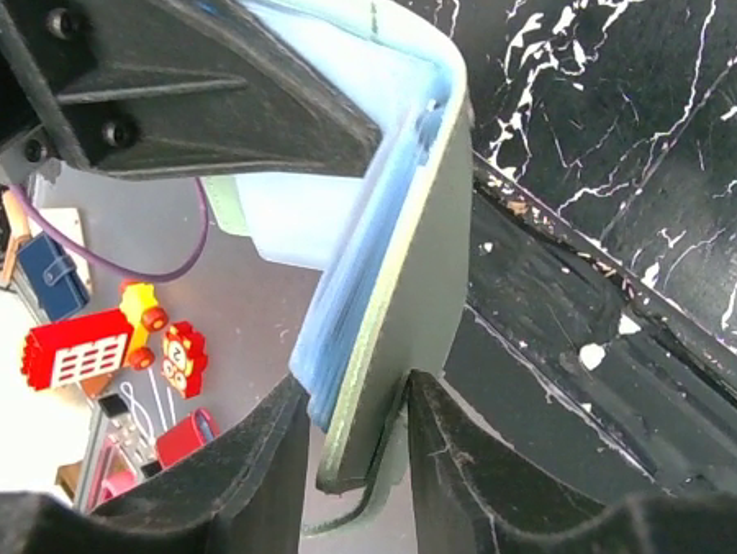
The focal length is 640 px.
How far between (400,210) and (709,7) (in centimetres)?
25.7

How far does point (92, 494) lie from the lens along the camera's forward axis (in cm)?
86.5

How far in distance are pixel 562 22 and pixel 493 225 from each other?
120mm

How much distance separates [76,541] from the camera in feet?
0.12

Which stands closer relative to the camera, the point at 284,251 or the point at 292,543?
the point at 292,543

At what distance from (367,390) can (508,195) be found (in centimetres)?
28.6

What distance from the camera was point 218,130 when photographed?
16.3cm

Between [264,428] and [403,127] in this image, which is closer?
[264,428]

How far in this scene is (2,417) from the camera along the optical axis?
237.6 centimetres

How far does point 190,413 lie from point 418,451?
0.58 m

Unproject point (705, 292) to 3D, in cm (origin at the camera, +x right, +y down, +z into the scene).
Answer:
(16.9, 0.8, 32.2)

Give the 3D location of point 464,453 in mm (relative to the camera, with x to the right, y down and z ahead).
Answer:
(14, 26, 93)

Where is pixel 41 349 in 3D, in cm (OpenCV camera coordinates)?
(-31.4, 7.0, 61.0)

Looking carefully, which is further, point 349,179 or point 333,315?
point 349,179

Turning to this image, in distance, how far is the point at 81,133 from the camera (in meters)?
0.16

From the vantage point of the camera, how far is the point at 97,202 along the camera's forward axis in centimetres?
74.0

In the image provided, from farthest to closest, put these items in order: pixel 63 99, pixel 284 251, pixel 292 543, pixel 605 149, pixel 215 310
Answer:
pixel 215 310 > pixel 605 149 > pixel 284 251 > pixel 63 99 > pixel 292 543

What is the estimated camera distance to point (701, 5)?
30.4cm

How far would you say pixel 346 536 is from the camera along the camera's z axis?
542mm

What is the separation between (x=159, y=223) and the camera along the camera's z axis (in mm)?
655

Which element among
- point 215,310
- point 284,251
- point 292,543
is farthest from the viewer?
point 215,310

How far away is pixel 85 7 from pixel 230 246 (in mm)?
436

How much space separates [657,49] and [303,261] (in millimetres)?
227
